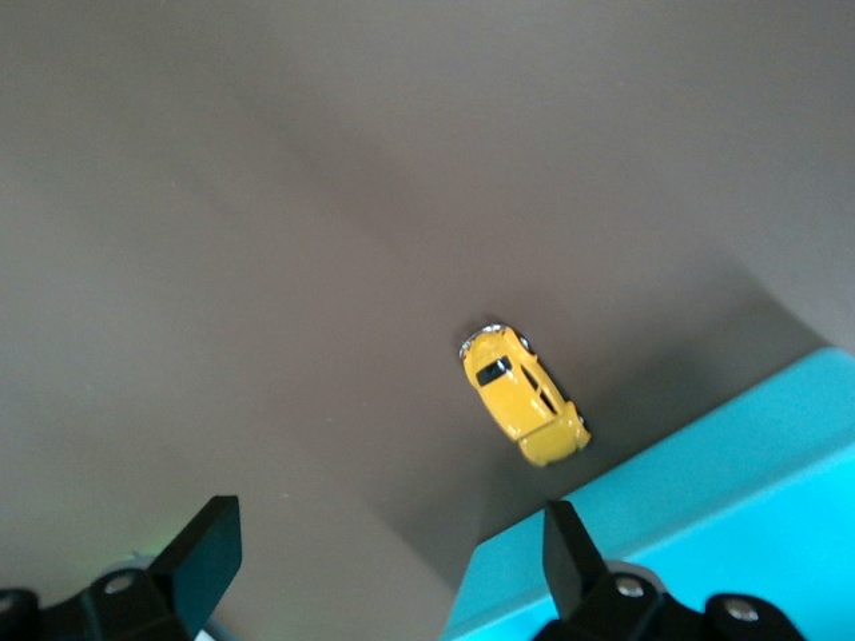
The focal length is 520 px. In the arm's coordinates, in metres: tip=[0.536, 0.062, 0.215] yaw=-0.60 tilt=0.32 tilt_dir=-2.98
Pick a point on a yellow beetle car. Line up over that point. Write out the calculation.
Yellow beetle car: pixel (544, 423)
Going straight down, the gripper lands at: (482, 311)
Error right in the picture ~ 0.047 m
Error up in the picture ~ -0.069 m
Picture right, in the arm's axes = (cos(yaw), sin(yaw)) = (cos(-0.60), sin(-0.60)) = (0.825, -0.565)
Picture up, in the arm's axes = (-sin(yaw), cos(yaw)) = (0.565, 0.825)
Move = error right * picture right + error up * picture up = 0.047 * (0.825, -0.565) + (-0.069) * (0.565, 0.825) = (0.000, -0.083) m
Goal = tip + move = (0.536, 0.062) + (0.000, -0.083) = (0.536, -0.021) m
Length of the move = sqrt(0.000**2 + (-0.083)**2) = 0.083 m
Lined up before moving (within 0.02 m)? 0.083 >= 0.02, so no
